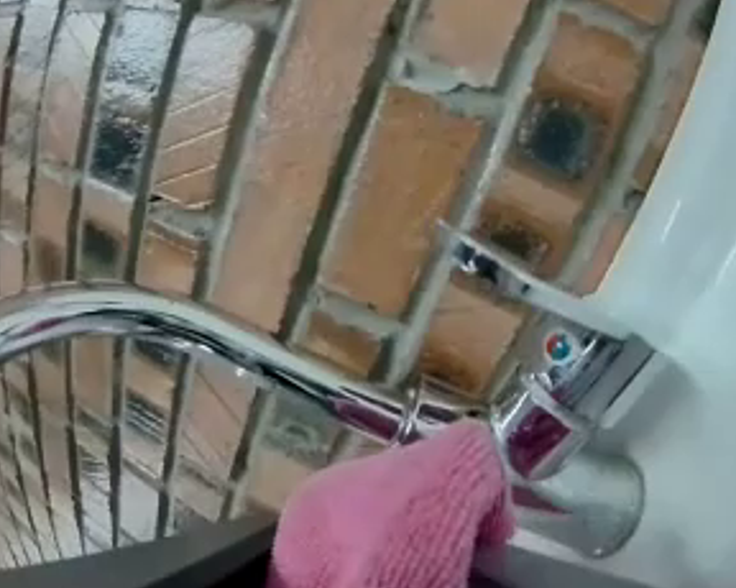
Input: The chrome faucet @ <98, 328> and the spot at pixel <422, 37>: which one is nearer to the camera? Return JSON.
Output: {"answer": "chrome faucet @ <98, 328>"}
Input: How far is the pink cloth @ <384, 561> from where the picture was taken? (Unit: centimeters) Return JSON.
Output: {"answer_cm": 6.9}
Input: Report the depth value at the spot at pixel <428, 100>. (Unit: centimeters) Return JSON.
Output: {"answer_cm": 17.9}
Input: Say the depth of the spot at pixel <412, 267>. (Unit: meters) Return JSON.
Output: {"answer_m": 0.202}
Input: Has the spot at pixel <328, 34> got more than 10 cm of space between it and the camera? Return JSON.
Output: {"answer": true}
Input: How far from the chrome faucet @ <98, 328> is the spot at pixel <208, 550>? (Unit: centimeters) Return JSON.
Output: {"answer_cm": 10.4}
